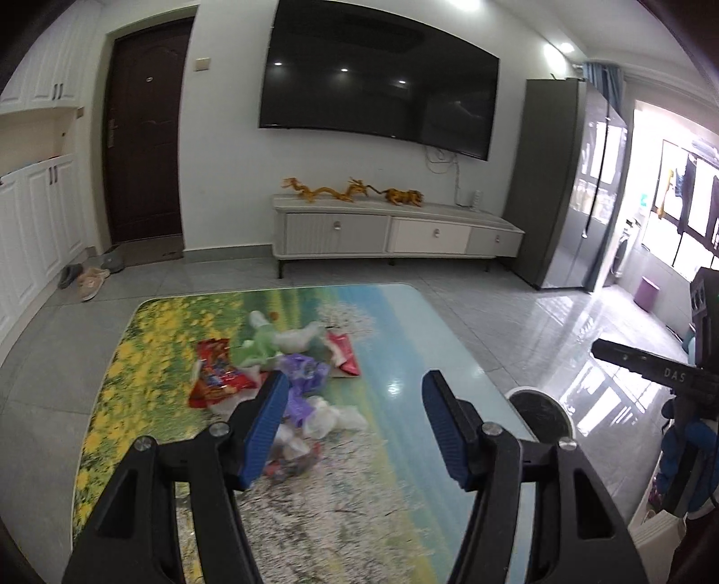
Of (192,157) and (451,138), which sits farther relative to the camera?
(451,138)

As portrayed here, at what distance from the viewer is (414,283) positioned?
64.42 inches

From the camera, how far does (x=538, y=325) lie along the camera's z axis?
1410mm

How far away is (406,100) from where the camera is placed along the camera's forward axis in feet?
4.356

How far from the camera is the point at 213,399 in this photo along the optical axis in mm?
262

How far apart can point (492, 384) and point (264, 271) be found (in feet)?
4.697

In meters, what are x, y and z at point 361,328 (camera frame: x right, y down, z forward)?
(0.010, 0.042, 0.451)

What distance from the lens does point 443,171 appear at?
1725mm

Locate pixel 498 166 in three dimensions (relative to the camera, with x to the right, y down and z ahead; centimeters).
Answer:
(114.8, -109.7, 181.7)

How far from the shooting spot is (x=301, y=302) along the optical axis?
495 mm

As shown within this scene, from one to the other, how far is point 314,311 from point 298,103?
1328 mm

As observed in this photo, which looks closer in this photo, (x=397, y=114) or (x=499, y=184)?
(x=397, y=114)

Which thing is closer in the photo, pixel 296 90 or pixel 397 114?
pixel 296 90

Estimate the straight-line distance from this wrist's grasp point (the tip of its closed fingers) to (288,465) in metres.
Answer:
0.183

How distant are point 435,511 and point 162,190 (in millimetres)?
2519

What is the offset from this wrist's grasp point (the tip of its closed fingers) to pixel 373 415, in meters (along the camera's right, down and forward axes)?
(0.021, 0.101, 0.180)

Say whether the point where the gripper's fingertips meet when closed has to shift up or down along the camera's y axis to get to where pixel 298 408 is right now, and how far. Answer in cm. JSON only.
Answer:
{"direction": "down", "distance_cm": 7.6}

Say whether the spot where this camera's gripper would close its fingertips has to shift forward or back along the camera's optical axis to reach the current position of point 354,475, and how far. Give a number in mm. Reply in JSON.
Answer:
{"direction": "forward", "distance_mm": 112}

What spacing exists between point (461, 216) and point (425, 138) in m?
0.574

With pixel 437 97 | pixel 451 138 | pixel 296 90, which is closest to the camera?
pixel 296 90

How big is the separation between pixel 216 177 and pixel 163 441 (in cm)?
154.2

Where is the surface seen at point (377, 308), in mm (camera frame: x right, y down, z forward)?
(39, 10, 508)

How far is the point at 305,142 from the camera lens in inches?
54.24

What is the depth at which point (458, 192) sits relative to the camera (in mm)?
1847

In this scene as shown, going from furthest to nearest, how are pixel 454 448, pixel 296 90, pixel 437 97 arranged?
pixel 437 97 → pixel 296 90 → pixel 454 448

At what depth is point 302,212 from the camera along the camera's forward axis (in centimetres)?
132.6

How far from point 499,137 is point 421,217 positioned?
1.096 m
